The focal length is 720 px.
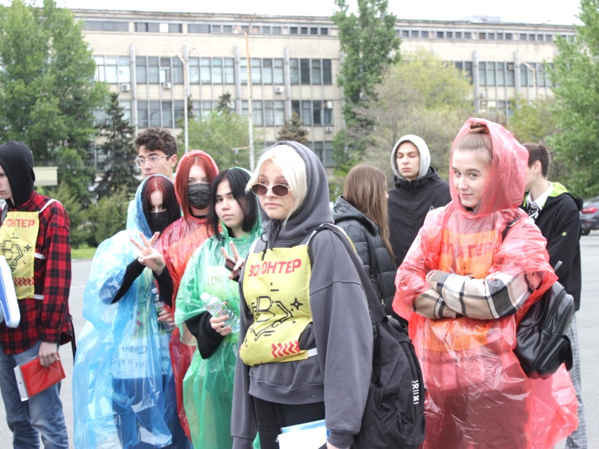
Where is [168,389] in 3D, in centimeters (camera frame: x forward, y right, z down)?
(463, -84, 106)

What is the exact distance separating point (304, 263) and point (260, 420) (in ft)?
2.27

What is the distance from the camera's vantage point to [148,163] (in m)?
5.51

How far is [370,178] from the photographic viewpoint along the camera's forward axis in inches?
202

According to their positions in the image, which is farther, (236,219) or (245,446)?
(236,219)

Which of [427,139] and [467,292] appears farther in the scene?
[427,139]

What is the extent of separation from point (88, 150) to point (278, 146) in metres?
60.7

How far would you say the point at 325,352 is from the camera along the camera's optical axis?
111 inches

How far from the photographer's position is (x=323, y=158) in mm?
70372

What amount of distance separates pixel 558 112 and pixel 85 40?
4420 cm

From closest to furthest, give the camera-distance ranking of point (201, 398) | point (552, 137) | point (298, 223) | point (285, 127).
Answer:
point (298, 223)
point (201, 398)
point (552, 137)
point (285, 127)

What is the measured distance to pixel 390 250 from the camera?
503 centimetres

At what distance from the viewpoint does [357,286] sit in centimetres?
284

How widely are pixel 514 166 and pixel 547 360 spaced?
923 millimetres

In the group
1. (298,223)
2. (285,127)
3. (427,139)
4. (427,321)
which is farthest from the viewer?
(285,127)

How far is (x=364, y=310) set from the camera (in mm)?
2828

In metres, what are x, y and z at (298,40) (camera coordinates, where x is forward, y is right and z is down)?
(68.37, -0.10, -17.42)

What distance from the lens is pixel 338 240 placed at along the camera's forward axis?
9.52 feet

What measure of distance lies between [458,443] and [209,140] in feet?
164

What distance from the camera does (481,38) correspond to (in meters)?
73.5

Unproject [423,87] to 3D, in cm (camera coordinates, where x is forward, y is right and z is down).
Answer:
(5299, 911, -1011)

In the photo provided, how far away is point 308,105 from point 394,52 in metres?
9.81
